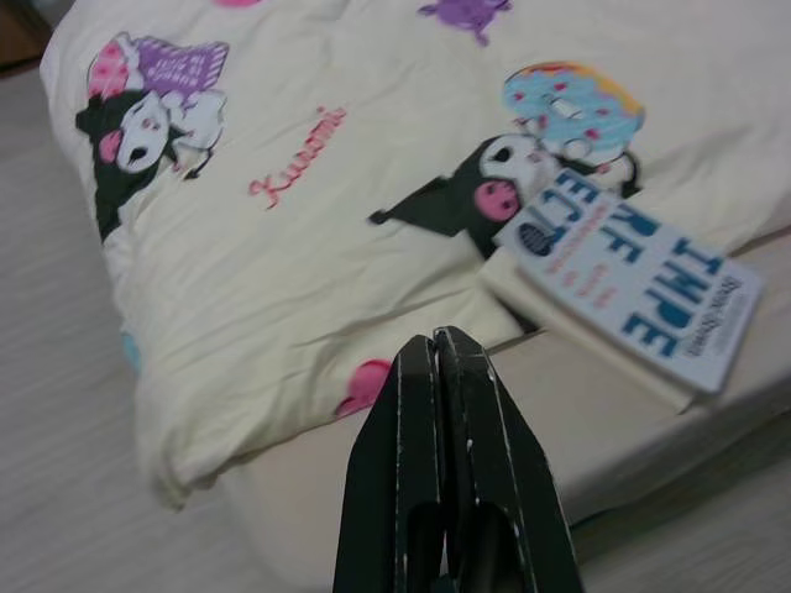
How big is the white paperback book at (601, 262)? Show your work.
Physical size: about 19.9 cm
Endpoints: (517, 215), (740, 339)
Size in the image = sqrt((740 - 517)^2 + (339 - 215)^2) = 255 px
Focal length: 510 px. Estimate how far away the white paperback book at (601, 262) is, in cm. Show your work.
Distance = focal length * physical size / size in the image = 510 * 19.9 / 255 = 39.8 cm
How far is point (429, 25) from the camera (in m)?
0.581
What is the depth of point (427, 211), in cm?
46.3
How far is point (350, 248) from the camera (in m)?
0.453
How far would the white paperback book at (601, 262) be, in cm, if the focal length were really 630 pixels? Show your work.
Distance = focal length * physical size / size in the image = 630 * 19.9 / 255 = 49.2 cm
